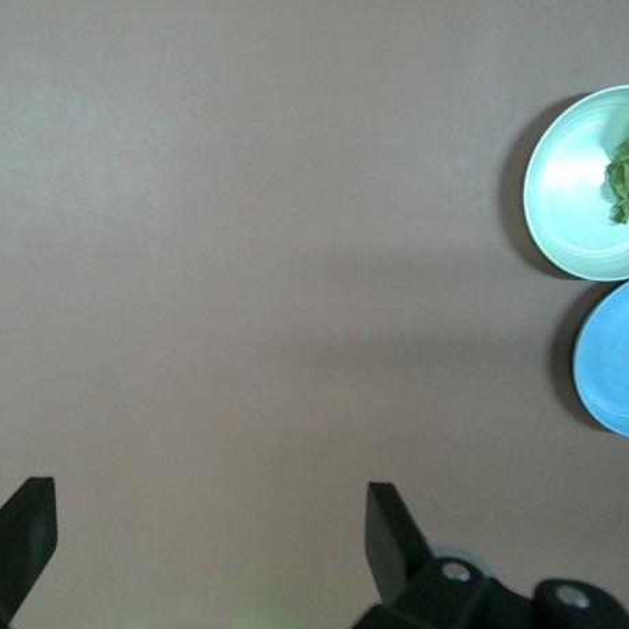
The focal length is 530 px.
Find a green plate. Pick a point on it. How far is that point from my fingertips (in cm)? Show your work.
Where the fingertips would meet: at (212, 507), depth ≈ 16.4 cm
Green plate: at (569, 196), depth ≈ 56.0 cm
Ahead = object depth - fingertip depth = 56.0 - 16.4 = 39.6 cm
Right of the fingertips ≈ 35.8 cm
Down from the fingertips ≈ -18.2 cm
Distance = √(ahead² + right² + down²) = √(39.6² + 35.8² + (-18.2)²) = 56.4 cm
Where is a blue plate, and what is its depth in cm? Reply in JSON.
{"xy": [626, 342], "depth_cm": 59.3}
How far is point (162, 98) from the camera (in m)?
0.55
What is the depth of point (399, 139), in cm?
55.6
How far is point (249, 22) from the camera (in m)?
0.53
